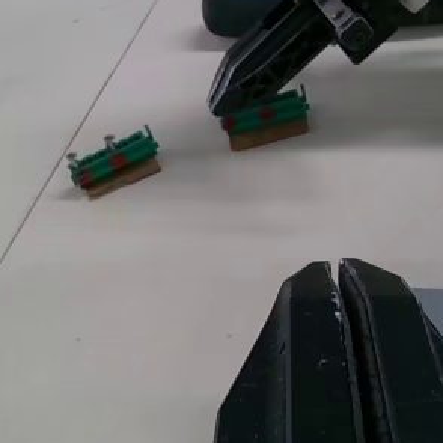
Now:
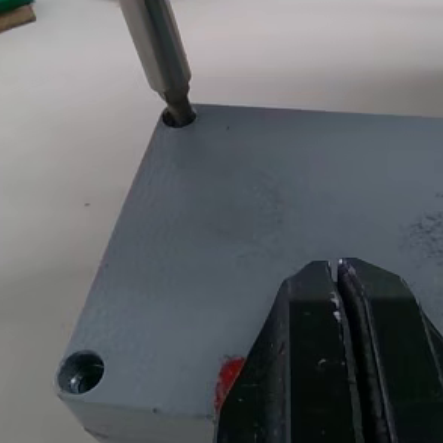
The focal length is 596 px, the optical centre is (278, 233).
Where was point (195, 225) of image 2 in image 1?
hidden
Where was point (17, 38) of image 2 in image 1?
[148, 188]
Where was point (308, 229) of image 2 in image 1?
hidden
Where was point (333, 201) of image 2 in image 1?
out of view
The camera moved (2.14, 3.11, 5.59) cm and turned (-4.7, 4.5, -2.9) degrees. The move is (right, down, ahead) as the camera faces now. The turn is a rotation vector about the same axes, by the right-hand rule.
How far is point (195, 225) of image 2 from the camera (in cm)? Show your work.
In image 1: hidden, so can't triangulate
Depth: about 11.3 cm
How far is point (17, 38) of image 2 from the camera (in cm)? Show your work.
In image 1: (148, 188)
Lens distortion: small
With the camera's turn undone = (148, 188) rotated by (4.7, -4.5, 2.9) degrees = (100, 129)
Disparity in y = 129 - 38 = 91 px
Pixels from centre = 129 - 233 = -104 px
Depth = (focal length * move down - pixels from centre * move ahead) / disparity = (596 * 3.11 - (-104) * 5.59) / 91 = (1853.56 - (-581.36)) / 91 = 2434.92 / 91 = 26.8 cm
